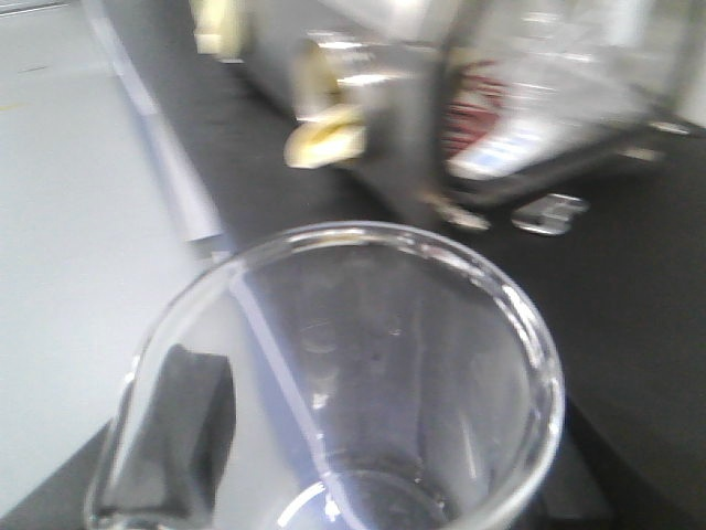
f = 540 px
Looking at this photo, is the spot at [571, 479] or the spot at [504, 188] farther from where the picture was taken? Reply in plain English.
It would be the spot at [504, 188].
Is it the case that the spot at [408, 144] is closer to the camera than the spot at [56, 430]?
yes
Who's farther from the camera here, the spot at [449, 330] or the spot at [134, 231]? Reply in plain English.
It's the spot at [134, 231].
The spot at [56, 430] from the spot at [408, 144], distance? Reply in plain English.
Looks like 1156 mm.
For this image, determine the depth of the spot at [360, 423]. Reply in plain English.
The depth is 131 mm.
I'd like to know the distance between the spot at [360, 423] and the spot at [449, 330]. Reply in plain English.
33 mm or so.
